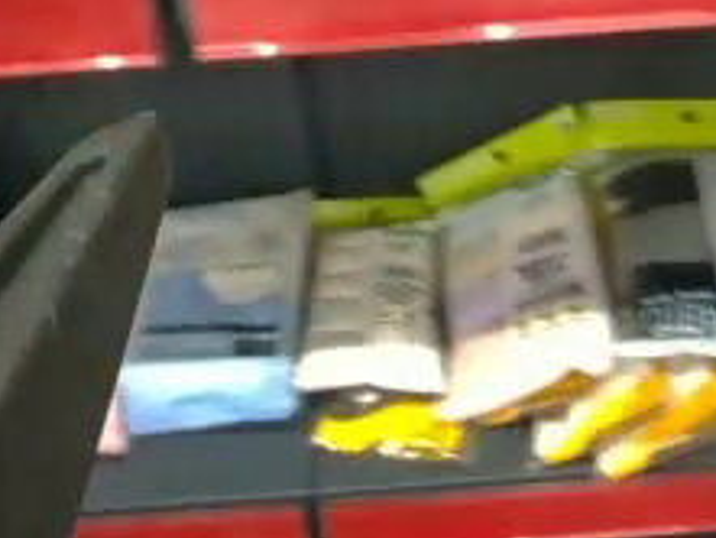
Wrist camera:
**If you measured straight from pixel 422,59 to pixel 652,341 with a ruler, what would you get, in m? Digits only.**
0.28

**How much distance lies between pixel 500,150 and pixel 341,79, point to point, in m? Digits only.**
0.13

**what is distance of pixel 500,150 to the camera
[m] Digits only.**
0.81

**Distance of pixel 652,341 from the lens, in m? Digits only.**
0.65

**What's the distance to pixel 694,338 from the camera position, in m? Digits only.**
0.64

